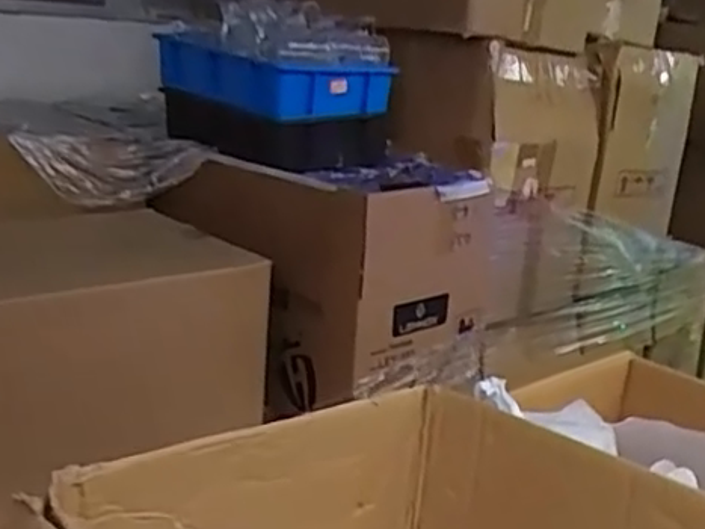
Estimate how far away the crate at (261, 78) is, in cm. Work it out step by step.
Edge pixels: (159, 67), (388, 100)
Physical size ≈ 41.6 cm
Size in pixels = √((388 − 159)² + (100 − 67)²) = 231 px
Focal length ≈ 880 px
Distance = focal length × physical size / size in pixels = 880 × 41.6 / 231 = 158.5 cm
